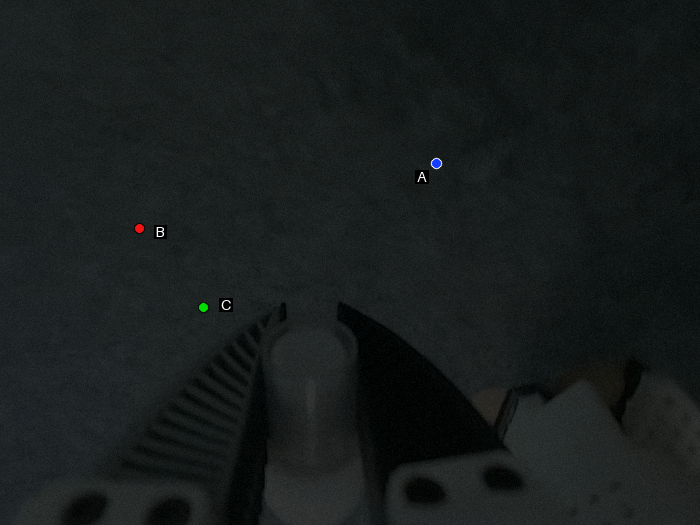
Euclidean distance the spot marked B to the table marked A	133 millimetres
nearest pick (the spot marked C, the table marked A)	The table marked A
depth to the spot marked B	220 millimetres
